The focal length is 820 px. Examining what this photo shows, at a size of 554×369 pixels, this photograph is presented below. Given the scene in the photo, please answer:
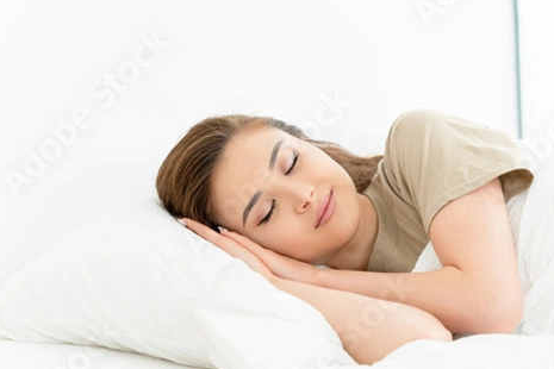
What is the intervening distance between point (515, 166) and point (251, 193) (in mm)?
394

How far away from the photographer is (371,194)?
139 centimetres

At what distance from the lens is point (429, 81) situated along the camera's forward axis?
7.18ft

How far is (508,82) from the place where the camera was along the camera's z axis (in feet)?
8.04

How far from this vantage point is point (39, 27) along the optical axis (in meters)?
1.37

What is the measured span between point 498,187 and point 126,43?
73 centimetres

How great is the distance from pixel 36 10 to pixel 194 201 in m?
0.42

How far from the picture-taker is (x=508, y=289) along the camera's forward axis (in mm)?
1092

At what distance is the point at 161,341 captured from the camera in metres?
1.10

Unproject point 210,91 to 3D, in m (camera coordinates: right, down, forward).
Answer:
(-0.14, -0.19, 1.68)

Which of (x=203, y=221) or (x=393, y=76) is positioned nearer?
(x=203, y=221)

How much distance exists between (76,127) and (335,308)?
2.05 ft

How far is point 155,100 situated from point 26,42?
0.29 meters

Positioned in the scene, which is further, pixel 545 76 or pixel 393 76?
pixel 545 76

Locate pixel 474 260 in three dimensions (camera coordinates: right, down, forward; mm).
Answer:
(270, 103, 1111)

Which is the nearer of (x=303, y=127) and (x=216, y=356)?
(x=216, y=356)

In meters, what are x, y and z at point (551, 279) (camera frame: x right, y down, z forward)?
(0.38, 0.13, 1.14)

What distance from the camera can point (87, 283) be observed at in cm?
117

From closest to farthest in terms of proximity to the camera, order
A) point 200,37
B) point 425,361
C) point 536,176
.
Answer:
1. point 425,361
2. point 536,176
3. point 200,37

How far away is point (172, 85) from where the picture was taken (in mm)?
1600

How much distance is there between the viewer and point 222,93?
171 cm

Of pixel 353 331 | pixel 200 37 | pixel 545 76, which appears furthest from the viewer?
pixel 545 76

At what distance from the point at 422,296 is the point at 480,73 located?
54.0 inches
